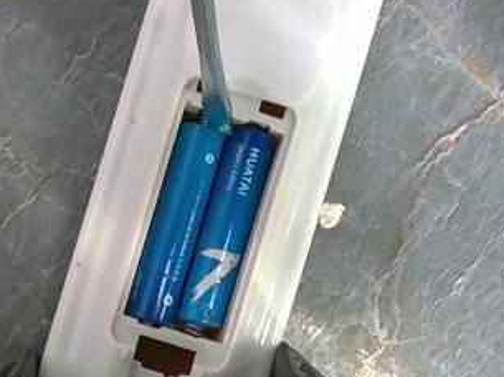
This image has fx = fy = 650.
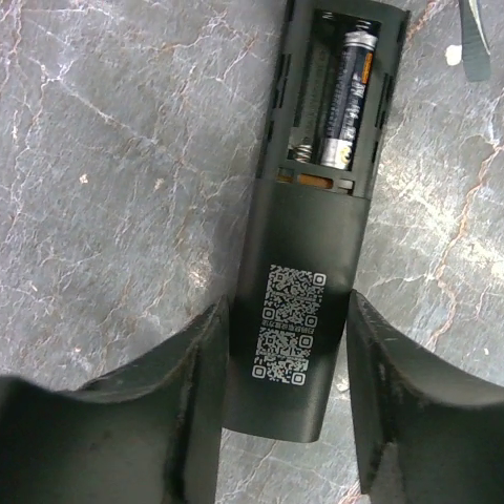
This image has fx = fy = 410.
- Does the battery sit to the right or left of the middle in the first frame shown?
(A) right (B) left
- B
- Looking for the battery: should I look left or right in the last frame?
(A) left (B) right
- B
